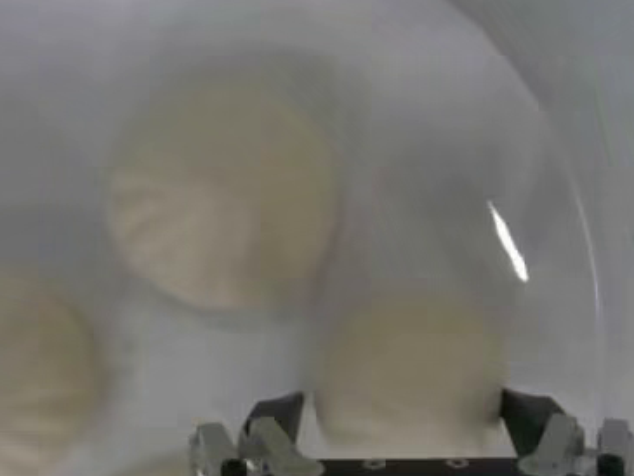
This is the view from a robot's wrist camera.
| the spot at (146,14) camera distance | 20.9 centimetres |
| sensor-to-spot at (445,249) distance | 23.1 centimetres |
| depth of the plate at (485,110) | 22.0 centimetres |
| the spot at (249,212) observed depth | 22.2 centimetres |
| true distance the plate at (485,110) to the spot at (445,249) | 5.7 centimetres |
